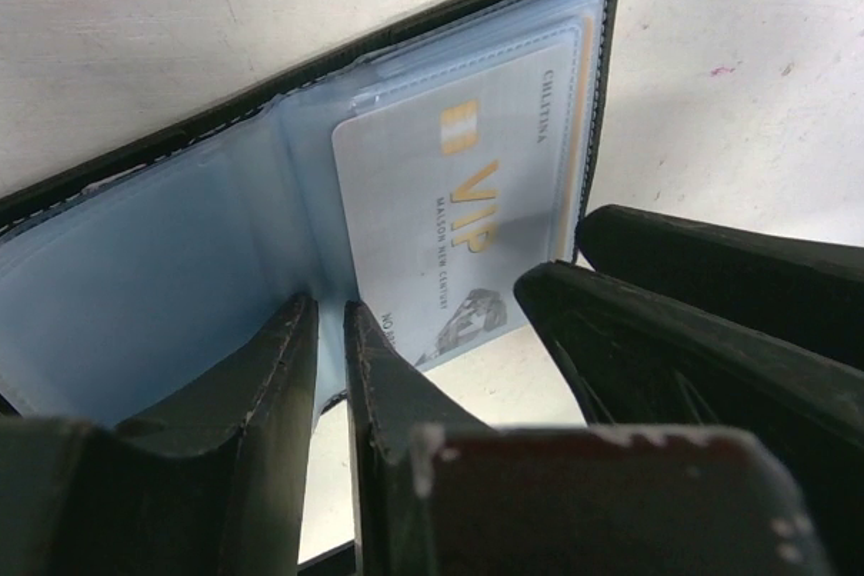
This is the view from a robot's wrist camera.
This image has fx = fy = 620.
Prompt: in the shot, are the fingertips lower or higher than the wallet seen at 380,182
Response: Lower

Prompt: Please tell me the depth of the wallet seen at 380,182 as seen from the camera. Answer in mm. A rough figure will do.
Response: Roughly 129 millimeters

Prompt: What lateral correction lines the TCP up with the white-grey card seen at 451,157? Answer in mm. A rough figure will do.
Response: Right 27 millimeters

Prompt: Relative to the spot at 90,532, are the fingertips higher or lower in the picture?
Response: Higher

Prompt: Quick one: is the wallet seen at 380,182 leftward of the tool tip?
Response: No

